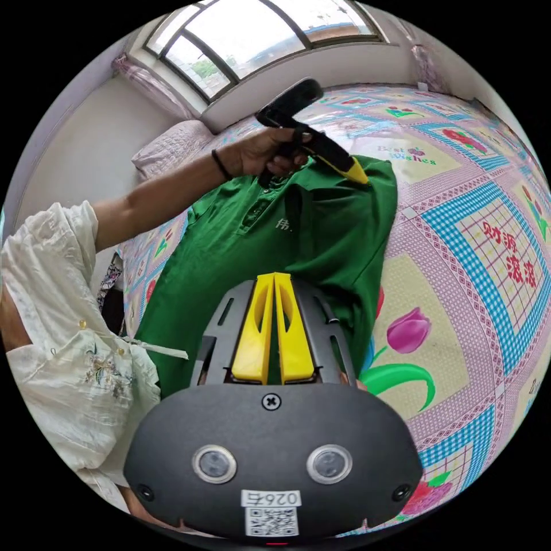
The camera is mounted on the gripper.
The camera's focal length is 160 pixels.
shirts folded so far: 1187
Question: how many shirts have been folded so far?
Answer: 1187 shirts

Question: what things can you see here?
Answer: there's a green shirt on a bed with a colourful floral cover, a pillow, a window, a person in white, and two black and yellow grippers.

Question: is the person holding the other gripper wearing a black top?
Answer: no, their top is white.

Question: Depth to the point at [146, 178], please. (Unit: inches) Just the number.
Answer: 52.2

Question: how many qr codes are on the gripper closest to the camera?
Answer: just one

